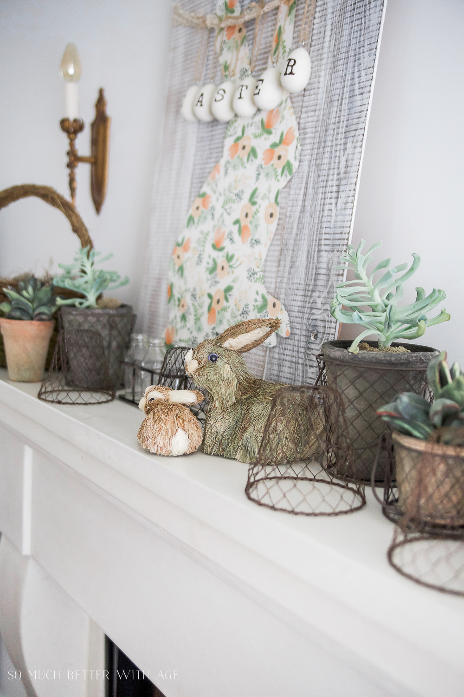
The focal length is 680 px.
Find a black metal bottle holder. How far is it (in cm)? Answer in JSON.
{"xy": [168, 379], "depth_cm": 97.3}
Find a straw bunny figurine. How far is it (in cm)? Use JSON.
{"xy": [245, 397], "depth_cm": 83.1}
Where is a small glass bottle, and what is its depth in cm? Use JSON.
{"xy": [133, 371], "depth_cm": 103.2}
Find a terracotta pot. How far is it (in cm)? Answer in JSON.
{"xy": [372, 391], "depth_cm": 74.9}
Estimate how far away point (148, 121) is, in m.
1.31
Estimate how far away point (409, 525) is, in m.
0.64
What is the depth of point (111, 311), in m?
1.08
